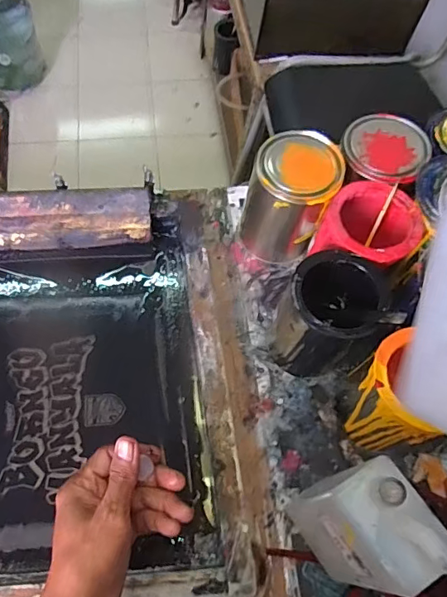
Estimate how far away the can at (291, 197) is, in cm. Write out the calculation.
Edges: (314, 131), (270, 264)
Real span: about 19.3 cm
Span in pixels = sqrt((314 - 270)^2 + (264 - 131)^2) = 140 px
Focal length: about 480 px
Depth = focal length * real span / span in pixels = 480 * 19.3 / 140 = 66.2 cm
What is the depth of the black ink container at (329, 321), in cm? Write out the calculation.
Edges: (275, 315), (406, 316)
Real span: about 16.4 cm
Span in pixels = sqrt((406 - 275)^2 + (316 - 315)^2) = 131 px
Depth = focal length * real span / span in pixels = 480 * 16.4 / 131 = 60.1 cm
